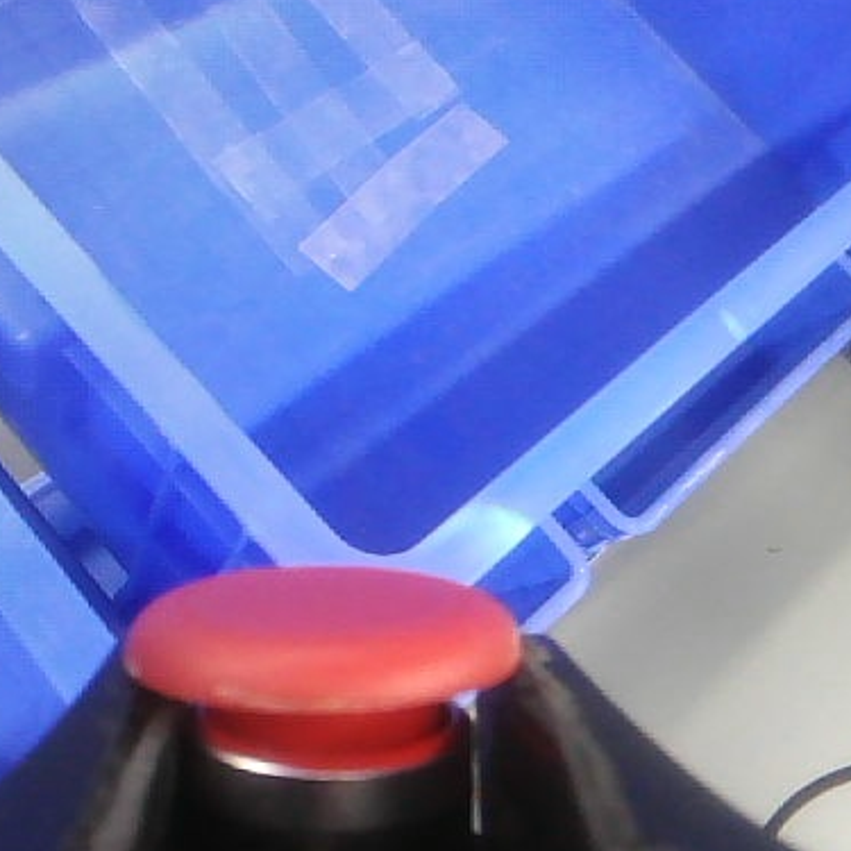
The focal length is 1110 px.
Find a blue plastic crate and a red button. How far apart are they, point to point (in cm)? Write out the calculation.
Blue plastic crate: pixel (391, 264), depth ≈ 49.6 cm
Red button: pixel (321, 668), depth ≈ 8.3 cm
Difference in the image plane ≈ 10.6 cm
Depth difference = 49.6 - 8.3 = 41.3 cm
Straight-line distance = sqrt(difference in the image plane^2 + depth difference^2) = sqrt(10.6^2 + 41.3^2) = 42.6 cm
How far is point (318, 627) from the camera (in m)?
0.089
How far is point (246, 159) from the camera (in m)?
0.491
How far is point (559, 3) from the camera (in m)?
0.590
